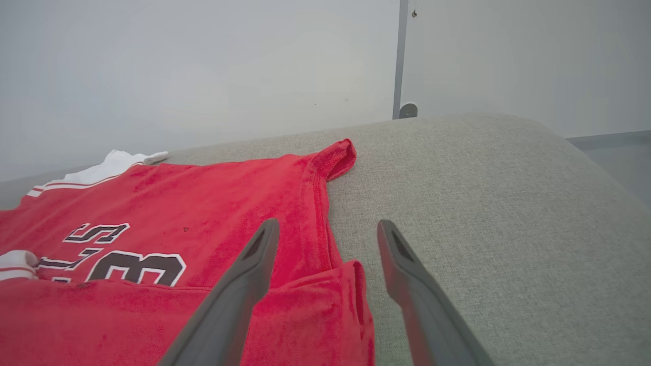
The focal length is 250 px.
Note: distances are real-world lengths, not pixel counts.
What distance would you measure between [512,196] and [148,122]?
643mm

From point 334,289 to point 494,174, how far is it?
20.2 centimetres

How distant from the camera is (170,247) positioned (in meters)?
0.22

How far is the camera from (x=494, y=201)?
8.65 inches

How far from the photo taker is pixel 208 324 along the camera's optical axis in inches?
2.41

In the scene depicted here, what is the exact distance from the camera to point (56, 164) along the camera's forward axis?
57.4cm

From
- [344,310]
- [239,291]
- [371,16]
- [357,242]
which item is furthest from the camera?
[371,16]

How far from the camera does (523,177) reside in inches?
9.42

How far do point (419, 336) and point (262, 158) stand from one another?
27.8 cm

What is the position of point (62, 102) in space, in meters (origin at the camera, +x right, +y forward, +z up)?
(-0.530, 0.485, 0.163)

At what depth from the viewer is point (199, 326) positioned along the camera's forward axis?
0.197 feet

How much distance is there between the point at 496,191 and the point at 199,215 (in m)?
0.28

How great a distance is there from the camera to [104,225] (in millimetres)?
249

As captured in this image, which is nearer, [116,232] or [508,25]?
[116,232]

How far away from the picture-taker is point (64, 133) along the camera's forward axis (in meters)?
0.53

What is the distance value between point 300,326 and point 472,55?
1.897 feet

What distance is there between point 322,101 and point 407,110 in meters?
0.20

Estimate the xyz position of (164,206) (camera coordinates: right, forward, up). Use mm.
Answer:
(-165, 257, -25)

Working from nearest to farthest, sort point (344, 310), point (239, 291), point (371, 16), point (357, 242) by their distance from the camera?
point (239, 291), point (344, 310), point (357, 242), point (371, 16)

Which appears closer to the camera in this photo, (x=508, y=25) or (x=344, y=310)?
(x=344, y=310)

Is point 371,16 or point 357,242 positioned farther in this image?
point 371,16

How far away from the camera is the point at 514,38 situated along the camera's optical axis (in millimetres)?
472

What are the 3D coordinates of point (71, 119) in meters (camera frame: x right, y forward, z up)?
(-0.533, 0.509, 0.133)
